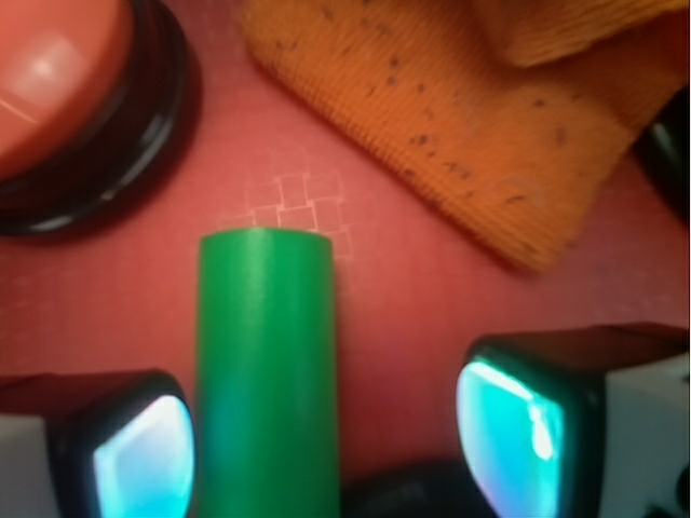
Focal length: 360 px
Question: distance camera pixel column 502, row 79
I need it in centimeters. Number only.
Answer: 9.1

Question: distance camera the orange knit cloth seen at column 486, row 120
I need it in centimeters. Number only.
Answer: 9.0

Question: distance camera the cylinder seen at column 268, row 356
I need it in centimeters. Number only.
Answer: 6.7

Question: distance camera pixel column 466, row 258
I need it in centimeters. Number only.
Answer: 9.6

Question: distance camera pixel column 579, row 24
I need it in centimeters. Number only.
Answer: 7.7

